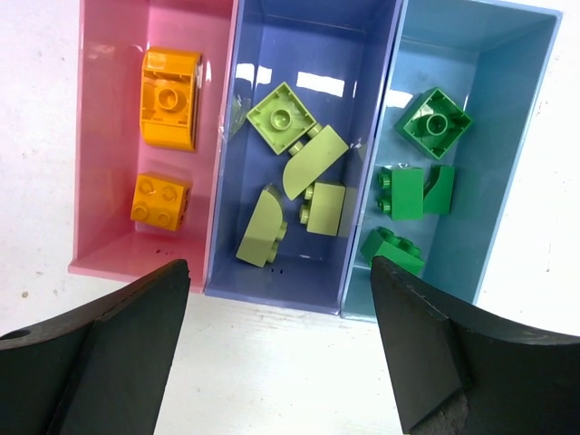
**Question:** Robot, is the light blue bin at (480,50) under 40 cm from your finger tips? Answer yes or no.
**Answer:** Yes

**Question:** Where does the pink bin at (115,248) sit laterally compared with the fingertips?
**Answer:** 10 cm left

**Question:** Quick check: fingertips to the pink bin at (115,248), along the approach axis, how far?
**Answer:** 5 cm

